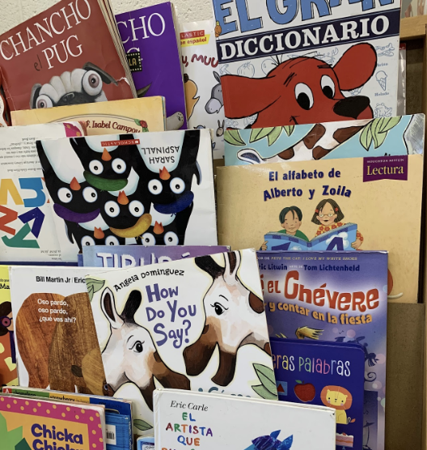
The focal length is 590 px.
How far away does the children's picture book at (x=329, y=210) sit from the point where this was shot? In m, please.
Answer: I'd say 0.698 metres.
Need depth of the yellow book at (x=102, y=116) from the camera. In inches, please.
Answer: Close to 30.2 inches.
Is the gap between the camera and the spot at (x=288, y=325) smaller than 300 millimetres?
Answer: nope
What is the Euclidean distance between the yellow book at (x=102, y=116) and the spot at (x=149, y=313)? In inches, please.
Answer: Approximately 10.6 inches.
